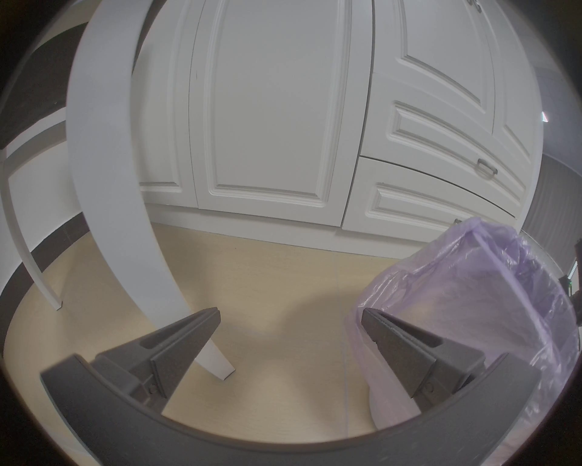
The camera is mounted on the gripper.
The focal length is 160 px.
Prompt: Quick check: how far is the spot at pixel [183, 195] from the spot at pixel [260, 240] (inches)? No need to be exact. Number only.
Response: 11

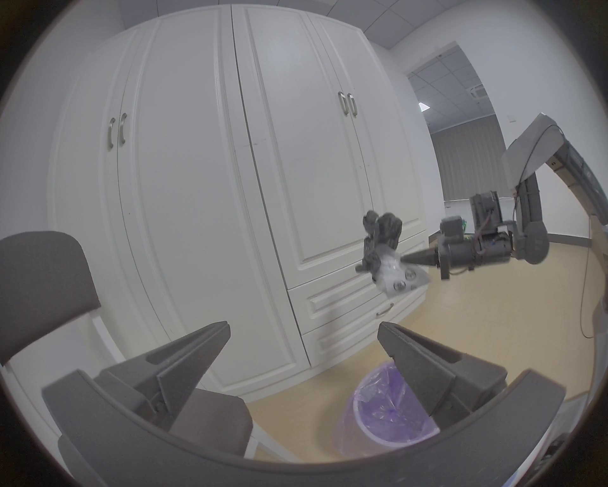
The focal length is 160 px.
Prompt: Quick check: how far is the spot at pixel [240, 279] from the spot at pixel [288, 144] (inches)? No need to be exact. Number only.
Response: 16

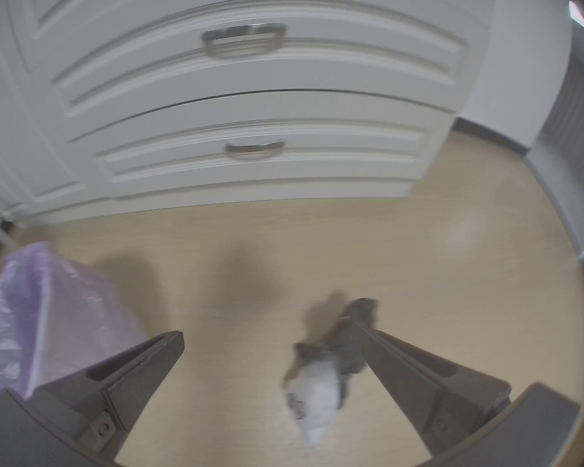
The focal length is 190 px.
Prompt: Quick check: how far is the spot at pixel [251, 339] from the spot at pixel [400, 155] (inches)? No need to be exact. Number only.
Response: 18

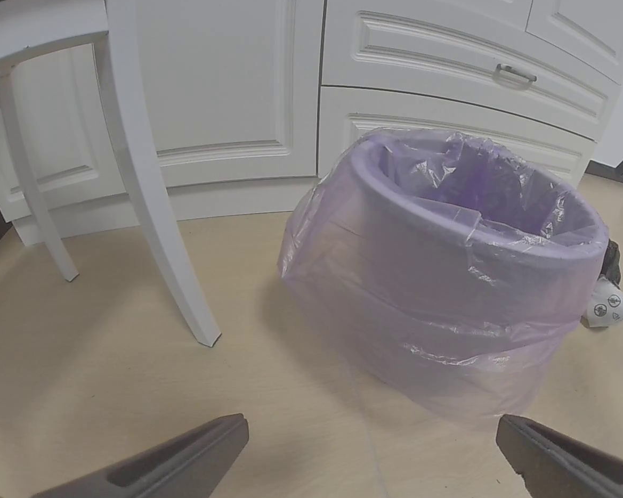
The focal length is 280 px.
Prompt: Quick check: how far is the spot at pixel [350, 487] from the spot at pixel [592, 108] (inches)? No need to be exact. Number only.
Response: 38

